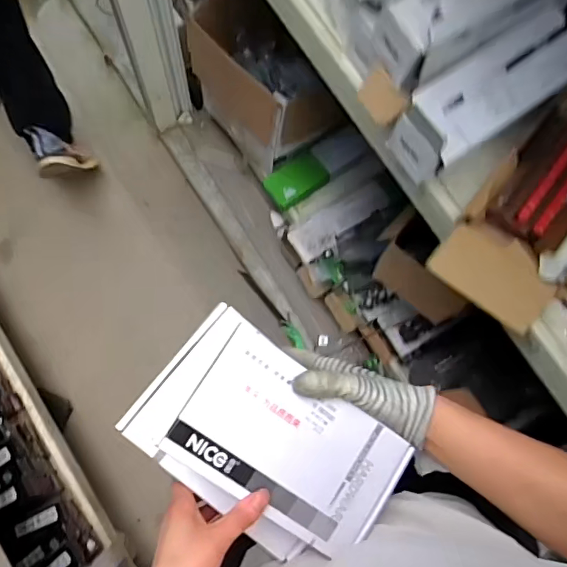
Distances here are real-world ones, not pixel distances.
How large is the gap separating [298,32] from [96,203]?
998mm

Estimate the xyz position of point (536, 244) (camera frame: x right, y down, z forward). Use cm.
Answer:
(32.3, -4.5, 66.1)

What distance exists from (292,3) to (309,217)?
1.870 feet

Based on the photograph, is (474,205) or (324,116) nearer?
(474,205)

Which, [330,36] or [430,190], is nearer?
[430,190]

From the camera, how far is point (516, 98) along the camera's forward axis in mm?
674

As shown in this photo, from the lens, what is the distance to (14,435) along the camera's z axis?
0.869 meters

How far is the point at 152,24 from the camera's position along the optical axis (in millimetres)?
1140

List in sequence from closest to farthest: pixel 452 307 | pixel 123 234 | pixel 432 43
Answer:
pixel 432 43, pixel 452 307, pixel 123 234

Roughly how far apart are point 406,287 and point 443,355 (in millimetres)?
214

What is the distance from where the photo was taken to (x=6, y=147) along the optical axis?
5.109 ft

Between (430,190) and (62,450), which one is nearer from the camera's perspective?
(430,190)

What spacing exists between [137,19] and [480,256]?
0.888 metres

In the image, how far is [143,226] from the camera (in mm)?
1566

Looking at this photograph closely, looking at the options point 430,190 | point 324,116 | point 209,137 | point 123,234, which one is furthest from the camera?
point 123,234

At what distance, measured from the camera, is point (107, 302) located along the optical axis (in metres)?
1.675

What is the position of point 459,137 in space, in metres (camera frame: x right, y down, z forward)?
(0.218, -0.178, 0.650)

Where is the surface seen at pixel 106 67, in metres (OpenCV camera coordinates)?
(-0.552, -0.654, 1.543)

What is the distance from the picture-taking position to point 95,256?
163.1 cm

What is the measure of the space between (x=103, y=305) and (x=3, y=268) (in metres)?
0.349

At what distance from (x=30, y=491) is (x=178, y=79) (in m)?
1.082

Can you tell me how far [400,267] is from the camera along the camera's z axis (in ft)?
3.375

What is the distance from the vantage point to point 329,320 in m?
1.294
